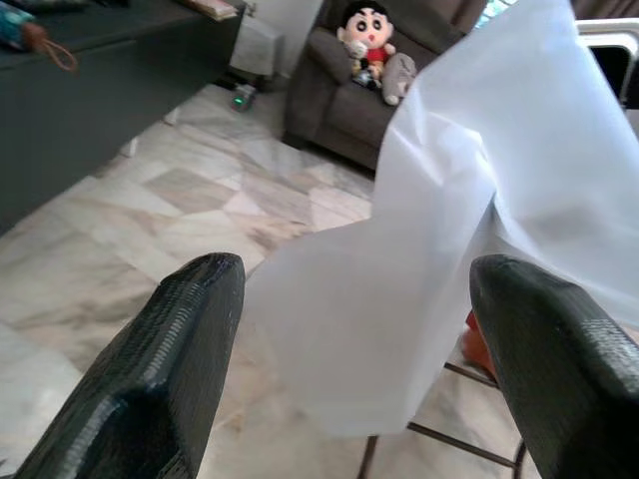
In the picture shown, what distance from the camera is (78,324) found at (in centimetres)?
91.7

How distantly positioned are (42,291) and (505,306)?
1.10 meters

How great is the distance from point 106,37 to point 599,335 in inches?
40.94

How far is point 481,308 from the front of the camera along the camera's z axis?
94 mm

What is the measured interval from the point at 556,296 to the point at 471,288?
31mm

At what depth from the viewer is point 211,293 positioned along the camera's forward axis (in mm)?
73

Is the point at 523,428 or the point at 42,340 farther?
the point at 42,340

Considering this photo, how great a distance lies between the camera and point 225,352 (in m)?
0.09

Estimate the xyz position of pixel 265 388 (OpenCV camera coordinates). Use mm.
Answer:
(-142, 377, 985)

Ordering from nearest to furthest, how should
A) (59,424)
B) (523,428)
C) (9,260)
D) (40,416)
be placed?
1. (59,424)
2. (523,428)
3. (40,416)
4. (9,260)

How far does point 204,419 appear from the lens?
71 mm

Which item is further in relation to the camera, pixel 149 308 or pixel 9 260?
pixel 9 260

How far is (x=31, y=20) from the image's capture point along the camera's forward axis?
2.232ft

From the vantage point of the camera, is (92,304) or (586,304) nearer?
(586,304)

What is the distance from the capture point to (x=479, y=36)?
13.9cm

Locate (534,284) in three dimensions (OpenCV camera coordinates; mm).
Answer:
(40, 9, 76)

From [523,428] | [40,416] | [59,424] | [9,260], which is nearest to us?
[59,424]

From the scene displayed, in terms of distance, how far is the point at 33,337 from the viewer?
34.40 inches

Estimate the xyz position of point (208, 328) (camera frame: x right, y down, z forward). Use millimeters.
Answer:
(-20, 17, 71)

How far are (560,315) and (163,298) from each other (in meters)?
0.07

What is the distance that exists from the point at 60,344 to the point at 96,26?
2.301 feet

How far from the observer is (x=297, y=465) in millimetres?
889

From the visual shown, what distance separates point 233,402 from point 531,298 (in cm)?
96.9
